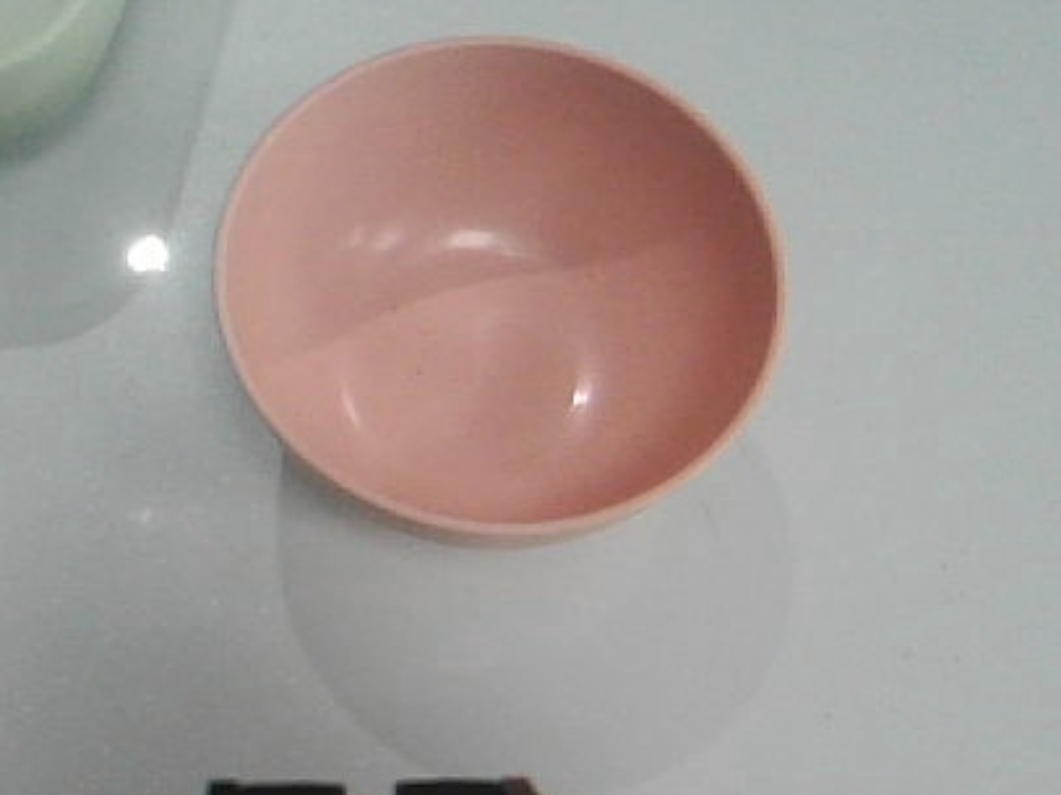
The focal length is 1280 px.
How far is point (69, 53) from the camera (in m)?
0.34
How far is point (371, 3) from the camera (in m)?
0.41
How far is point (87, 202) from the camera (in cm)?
37.8
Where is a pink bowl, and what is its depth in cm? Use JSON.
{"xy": [496, 261], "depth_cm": 35.9}
